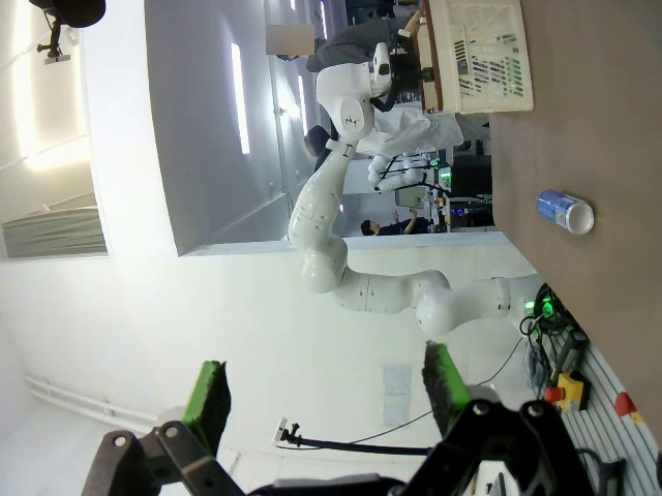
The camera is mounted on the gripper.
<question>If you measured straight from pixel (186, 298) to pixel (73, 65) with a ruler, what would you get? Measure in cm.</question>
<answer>233.0 cm</answer>
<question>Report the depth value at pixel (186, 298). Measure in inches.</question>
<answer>91.7 in</answer>
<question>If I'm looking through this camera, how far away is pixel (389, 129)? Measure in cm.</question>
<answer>185.8 cm</answer>
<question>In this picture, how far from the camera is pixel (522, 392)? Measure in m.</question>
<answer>1.915 m</answer>
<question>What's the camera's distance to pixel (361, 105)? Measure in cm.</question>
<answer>78.0 cm</answer>
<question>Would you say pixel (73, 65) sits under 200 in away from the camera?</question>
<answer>yes</answer>
